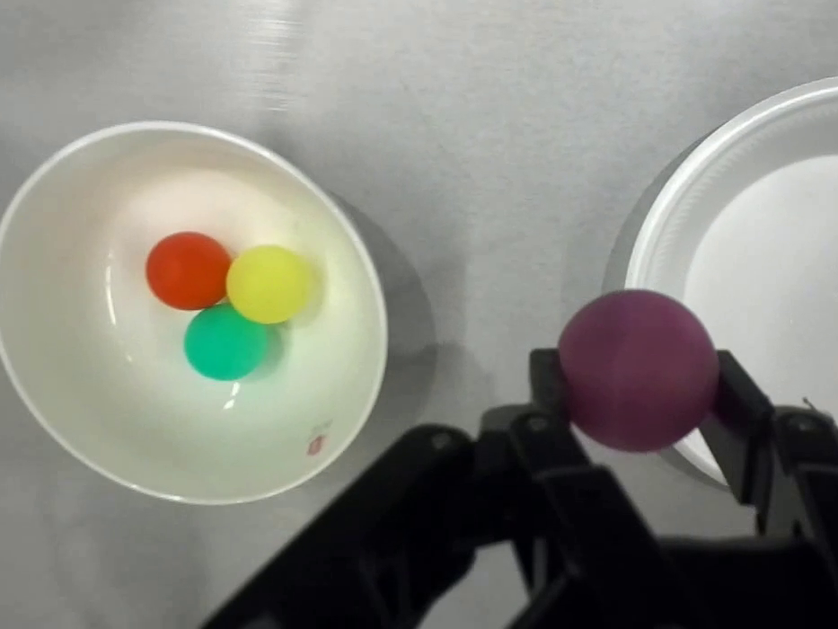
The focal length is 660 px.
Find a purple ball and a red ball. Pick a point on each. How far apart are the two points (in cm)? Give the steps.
Purple ball: at (638, 370), depth ~ 15.1 cm
Red ball: at (189, 270), depth ~ 32.1 cm
Difference across the image ~ 18.7 cm
Depth difference = 32.1 - 15.1 = 17.0 cm
Total distance = sqrt(difference across the image**2 + depth difference**2) = sqrt(18.7**2 + 17.0**2) = 25.3 cm
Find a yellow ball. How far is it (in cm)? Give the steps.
Pixel: (270, 284)
Opposite edges: (226, 285), (315, 285)
Span in the image = 315 - 226 = 89 px
Real span ~ 4.2 cm
Depth = focal length * real span / span in the image = 660 * 4.2 / 89 = 31.1 cm
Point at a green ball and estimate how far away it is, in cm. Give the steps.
Pixel: (226, 342)
Opposite edges: (189, 324), (260, 365)
Span in the image = sqrt((260 - 189)**2 + (365 - 324)**2) = 82 px
Real span ~ 4.0 cm
Depth = focal length * real span / span in the image = 660 * 4.0 / 82 = 32.2 cm
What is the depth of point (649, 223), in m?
0.324
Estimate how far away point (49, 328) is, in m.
0.318
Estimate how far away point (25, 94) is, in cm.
34.0
